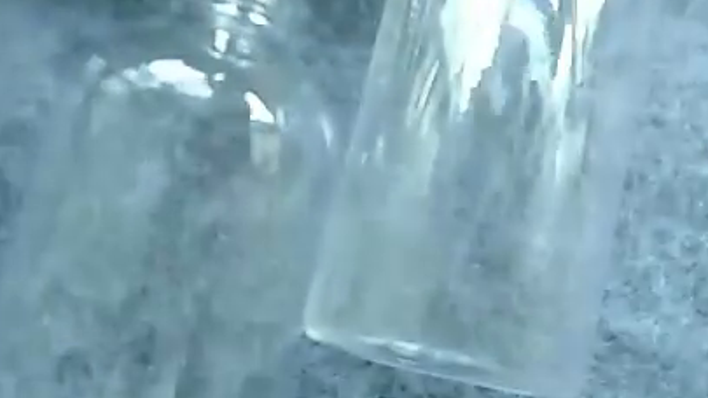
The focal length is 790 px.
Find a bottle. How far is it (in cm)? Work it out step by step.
Pixel: (467, 241)
Edge pixels: (367, 80), (633, 133)
Span in the image = √((633 − 367)² + (133 − 80)²) = 271 px
Real span ≈ 4.9 cm
Distance = focal length × real span ÷ span in the image = 790 × 4.9 ÷ 271 = 14.3 cm
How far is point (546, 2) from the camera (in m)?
0.145
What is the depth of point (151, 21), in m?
0.140
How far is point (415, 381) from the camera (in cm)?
13.5
